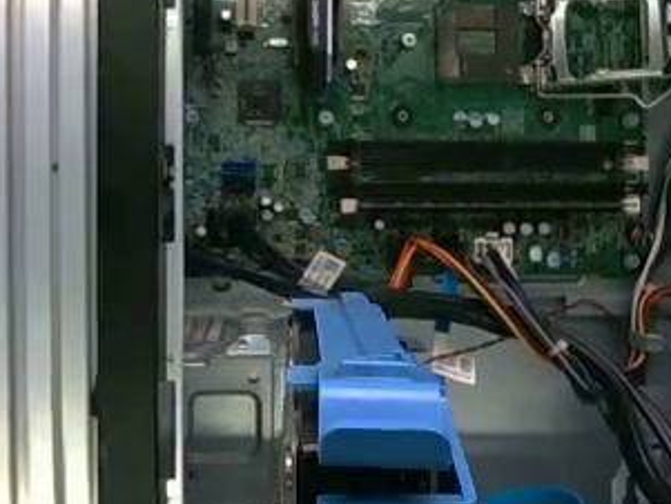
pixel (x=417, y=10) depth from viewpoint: 44.2 cm
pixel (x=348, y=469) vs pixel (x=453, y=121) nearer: pixel (x=348, y=469)
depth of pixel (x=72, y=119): 44.7 cm
